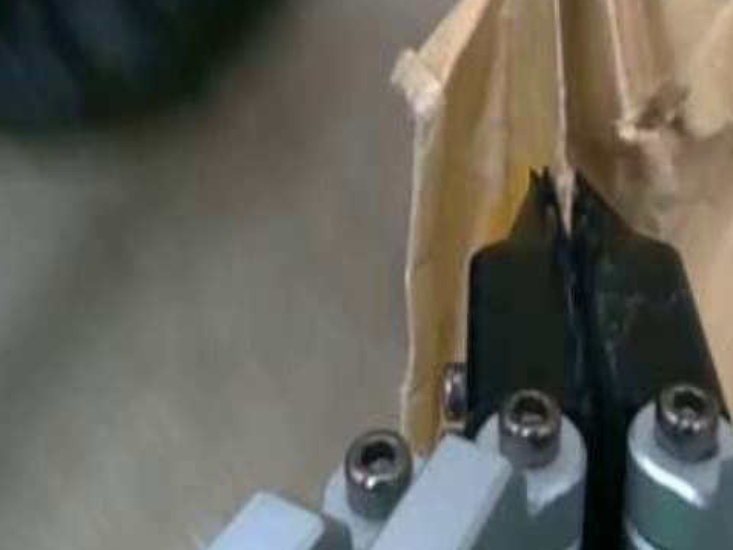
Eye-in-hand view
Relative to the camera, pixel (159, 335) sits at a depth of 49.1 centimetres.
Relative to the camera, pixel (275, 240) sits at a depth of 49.6 centimetres.
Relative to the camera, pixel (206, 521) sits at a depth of 43.9 centimetres.
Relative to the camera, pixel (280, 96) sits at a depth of 53.8 centimetres.
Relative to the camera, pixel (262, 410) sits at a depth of 45.5 centimetres.
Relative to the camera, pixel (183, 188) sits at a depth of 52.8 centimetres.
